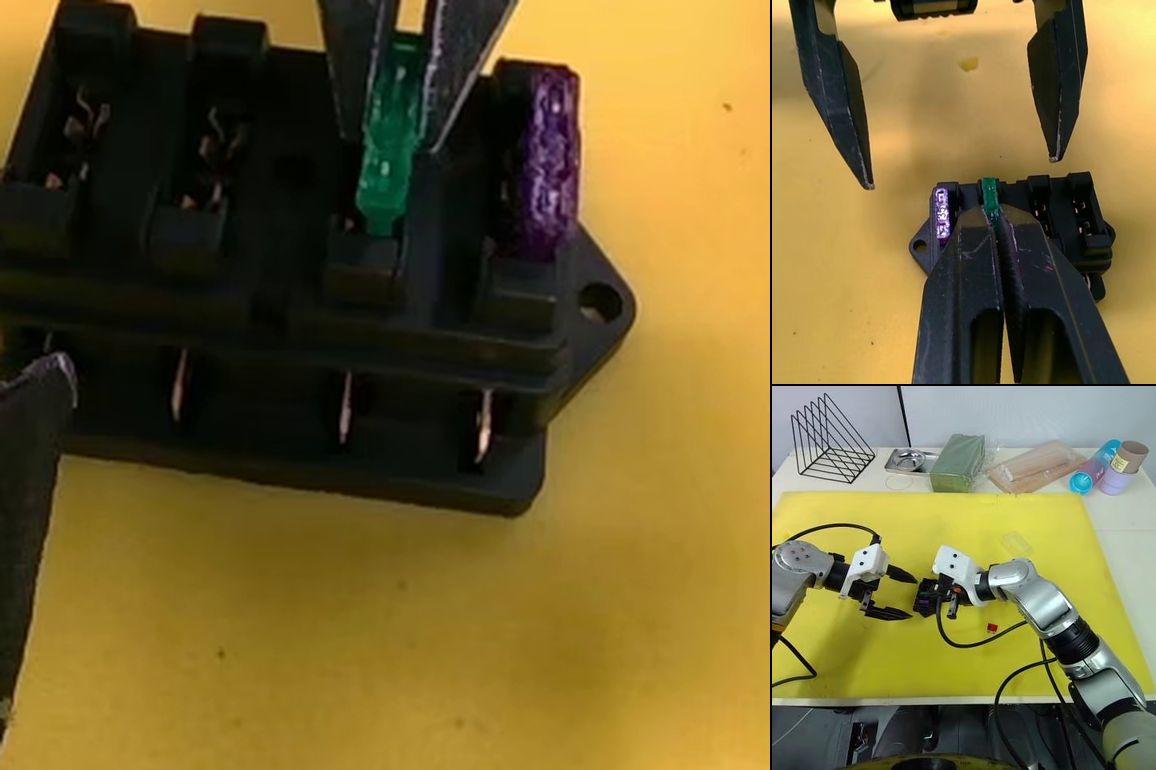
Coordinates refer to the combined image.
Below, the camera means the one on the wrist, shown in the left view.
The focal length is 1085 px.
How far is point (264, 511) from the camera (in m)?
0.13
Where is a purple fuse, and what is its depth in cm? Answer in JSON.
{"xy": [541, 160], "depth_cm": 10.8}
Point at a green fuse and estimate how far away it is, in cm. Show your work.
Position in the image: (390, 154)
Opposite edges: (378, 237), (407, 34)
Size in the image = √((407 − 378)² + (237 − 34)²) = 205 px
Physical size ≈ 2.1 cm
Depth = focal length × physical size ÷ size in the image = 1085 × 2.1 ÷ 205 = 11.1 cm
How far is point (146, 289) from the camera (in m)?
0.11
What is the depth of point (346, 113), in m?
0.11
